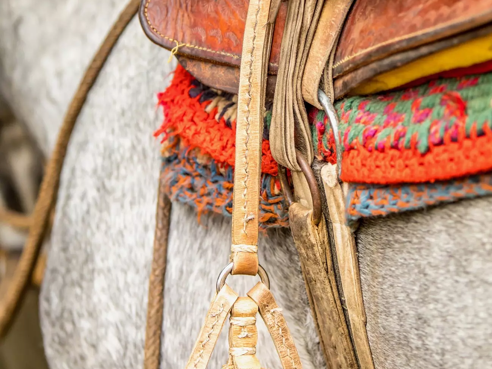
real length of the silver ring at (333, 125)?
Answer: The real-world length of the silver ring at (333, 125) comes to approximately 6.9 centimetres.
Judging from the image, how far is the rawhide stirrup at (245, 336) from the leather strap at (253, 112)?
Answer: The leather strap at (253, 112) lies at a distance from the rawhide stirrup at (245, 336) of about 16.5 centimetres.
please estimate depth for the silver ring at (333, 125)
Answer: In camera coordinates, the silver ring at (333, 125) has a depth of 75.6 centimetres.
Estimate the camera's range to the rawhide stirrup.
Answer: Looking through the camera, the rawhide stirrup is about 75.4 centimetres away.
